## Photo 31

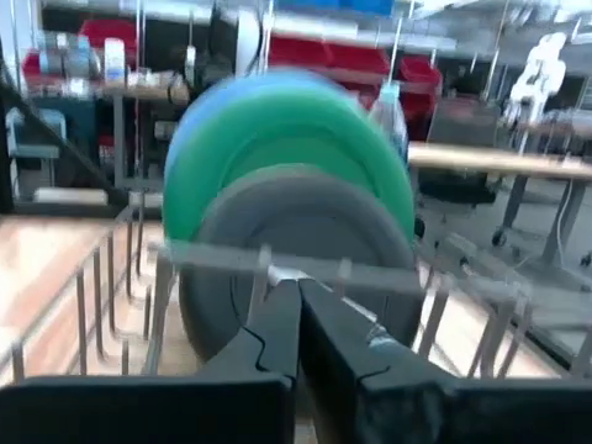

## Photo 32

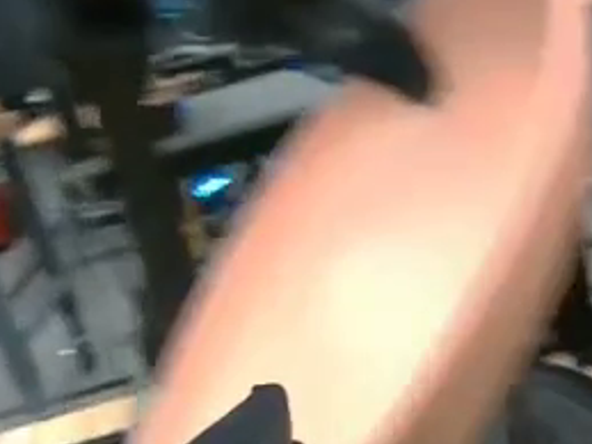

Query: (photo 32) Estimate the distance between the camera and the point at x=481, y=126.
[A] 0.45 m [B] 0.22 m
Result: B
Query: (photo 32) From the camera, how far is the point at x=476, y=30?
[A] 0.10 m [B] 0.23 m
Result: B
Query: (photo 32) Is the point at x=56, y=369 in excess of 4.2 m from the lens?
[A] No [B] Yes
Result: A
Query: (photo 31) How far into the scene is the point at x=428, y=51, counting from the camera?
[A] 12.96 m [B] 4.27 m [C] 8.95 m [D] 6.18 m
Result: B
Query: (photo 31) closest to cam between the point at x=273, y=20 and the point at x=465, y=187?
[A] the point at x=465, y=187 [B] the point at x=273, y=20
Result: A
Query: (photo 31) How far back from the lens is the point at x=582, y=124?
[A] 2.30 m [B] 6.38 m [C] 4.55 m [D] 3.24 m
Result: D
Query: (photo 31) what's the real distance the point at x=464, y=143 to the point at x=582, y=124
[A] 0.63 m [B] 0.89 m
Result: B
